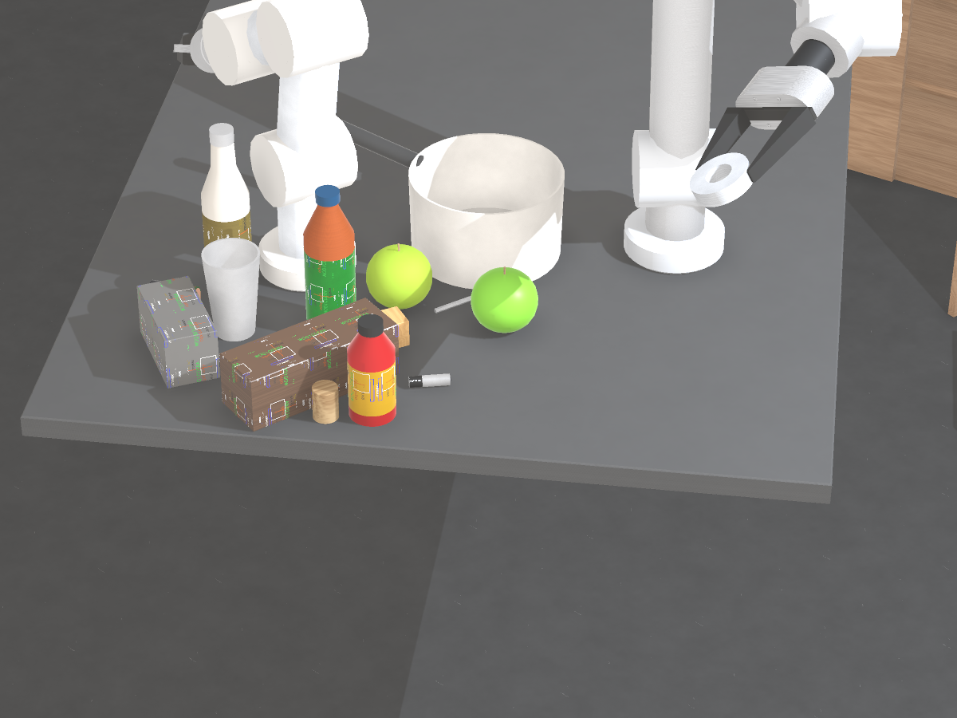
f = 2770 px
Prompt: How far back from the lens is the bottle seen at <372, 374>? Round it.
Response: Roughly 11 feet

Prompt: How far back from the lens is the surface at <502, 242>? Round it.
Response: Roughly 11 feet

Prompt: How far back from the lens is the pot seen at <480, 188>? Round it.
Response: Roughly 12 feet

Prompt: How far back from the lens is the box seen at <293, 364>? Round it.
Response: Roughly 11 feet

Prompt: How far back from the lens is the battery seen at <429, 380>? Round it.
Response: Roughly 11 feet

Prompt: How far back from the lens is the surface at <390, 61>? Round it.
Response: Roughly 13 feet

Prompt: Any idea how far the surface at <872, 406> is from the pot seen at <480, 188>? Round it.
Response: Roughly 4 feet

